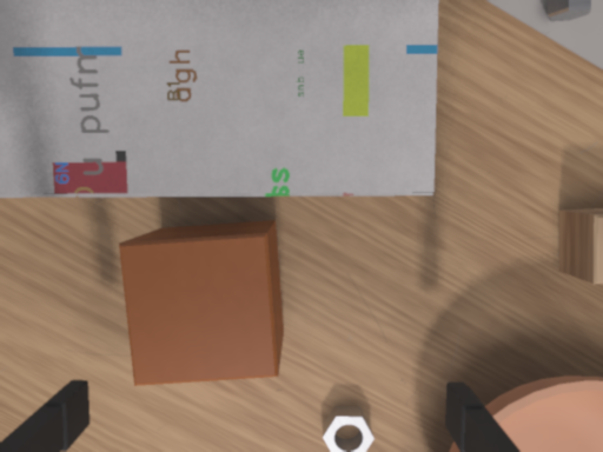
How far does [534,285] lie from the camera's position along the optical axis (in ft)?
0.574

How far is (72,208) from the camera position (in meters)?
0.173

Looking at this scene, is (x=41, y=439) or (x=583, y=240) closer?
(x=41, y=439)

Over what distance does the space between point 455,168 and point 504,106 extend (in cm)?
2.8

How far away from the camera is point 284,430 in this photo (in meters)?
0.181

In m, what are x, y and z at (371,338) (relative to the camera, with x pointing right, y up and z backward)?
(0.026, -0.042, -0.177)

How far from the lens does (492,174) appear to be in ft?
0.561

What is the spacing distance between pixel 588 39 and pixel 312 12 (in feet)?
0.339

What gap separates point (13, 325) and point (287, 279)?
0.104 metres

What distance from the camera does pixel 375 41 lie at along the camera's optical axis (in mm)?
133

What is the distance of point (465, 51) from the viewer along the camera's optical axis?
167 mm

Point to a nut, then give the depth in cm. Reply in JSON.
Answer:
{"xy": [342, 418], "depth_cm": 17.2}

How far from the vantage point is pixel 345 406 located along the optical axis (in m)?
0.179

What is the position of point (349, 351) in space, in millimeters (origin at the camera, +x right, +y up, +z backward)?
(18, -47, -178)

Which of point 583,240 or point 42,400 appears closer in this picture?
point 583,240

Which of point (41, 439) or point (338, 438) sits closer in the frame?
point (41, 439)

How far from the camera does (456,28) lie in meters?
0.166

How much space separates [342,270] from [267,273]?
0.048m

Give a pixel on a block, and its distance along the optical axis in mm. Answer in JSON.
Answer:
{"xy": [204, 303], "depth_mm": 134}
